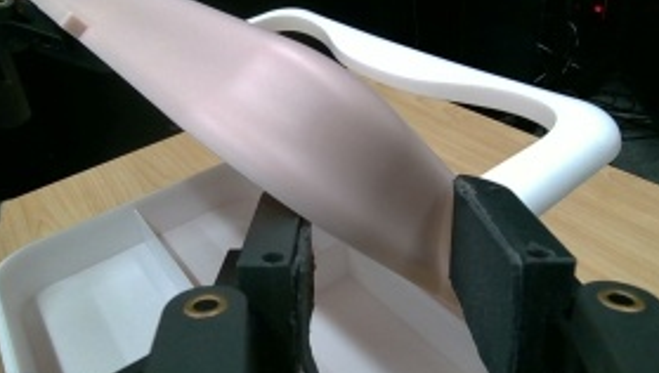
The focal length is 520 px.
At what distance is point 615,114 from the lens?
1831mm

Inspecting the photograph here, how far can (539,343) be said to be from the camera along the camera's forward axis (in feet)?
0.236

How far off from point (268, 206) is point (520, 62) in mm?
1818

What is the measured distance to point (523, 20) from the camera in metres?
1.651

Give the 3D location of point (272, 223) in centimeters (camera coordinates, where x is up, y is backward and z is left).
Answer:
(-0.6, -8.5, 0.9)

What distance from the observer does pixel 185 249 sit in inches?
11.67

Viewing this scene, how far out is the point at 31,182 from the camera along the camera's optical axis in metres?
1.018

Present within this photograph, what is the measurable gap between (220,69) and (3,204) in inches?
22.63

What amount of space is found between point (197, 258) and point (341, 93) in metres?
0.228

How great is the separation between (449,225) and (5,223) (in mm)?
557

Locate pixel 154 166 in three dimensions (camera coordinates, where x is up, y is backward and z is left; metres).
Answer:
(0.023, -0.589, 0.199)

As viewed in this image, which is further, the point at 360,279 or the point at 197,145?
the point at 197,145

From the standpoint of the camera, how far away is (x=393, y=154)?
0.085 metres

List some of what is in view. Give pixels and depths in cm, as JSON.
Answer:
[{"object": "lid", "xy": [279, 112], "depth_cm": 8.0}]

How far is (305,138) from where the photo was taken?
0.080m

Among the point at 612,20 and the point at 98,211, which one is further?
the point at 612,20

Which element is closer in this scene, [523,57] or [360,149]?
[360,149]

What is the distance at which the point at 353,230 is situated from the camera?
8.4 centimetres
